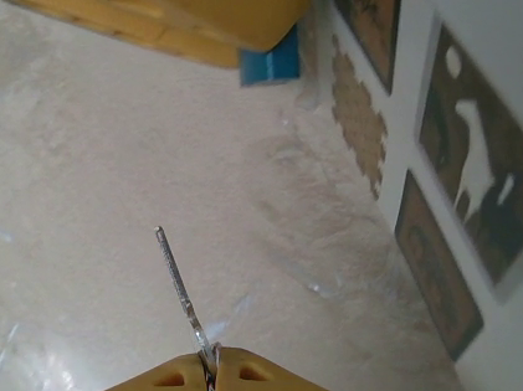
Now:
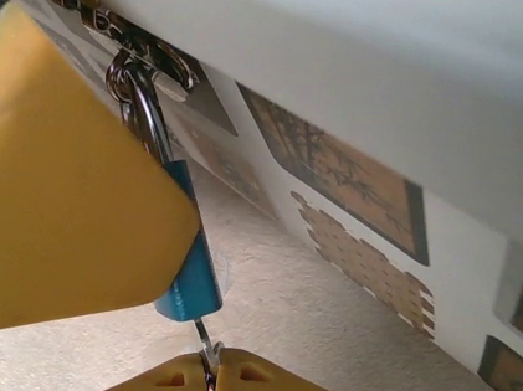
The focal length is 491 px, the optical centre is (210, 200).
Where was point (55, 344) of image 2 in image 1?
[161, 145]
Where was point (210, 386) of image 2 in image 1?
on the gripper
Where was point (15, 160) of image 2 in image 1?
out of view
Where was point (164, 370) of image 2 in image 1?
on the gripper
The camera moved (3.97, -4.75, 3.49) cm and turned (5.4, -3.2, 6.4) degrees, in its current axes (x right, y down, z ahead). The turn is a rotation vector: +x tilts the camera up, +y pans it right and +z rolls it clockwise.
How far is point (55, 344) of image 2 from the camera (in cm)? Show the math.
Same point in image 1: (161, 145)
Lens distortion: small
With the camera's turn undone = (161, 145) rotated by (-5.4, 3.2, -6.4) degrees = (186, 196)
Parallax in y = 196 - 344 = -148 px
Pixels from centre = 196 - 200 = -4 px
Depth = (focal length * move down - pixels from centre * move ahead) / parallax = (491 * (-4.75) - (-4) * 3.49) / (-148) = (-2332.25 - (-13.96)) / (-148) = -2318.29 / (-148) = 15.7 cm
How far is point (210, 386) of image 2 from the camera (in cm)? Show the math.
Same point in image 1: it moves with the camera, so can't triangulate
Estimated depth: about 7.9 cm
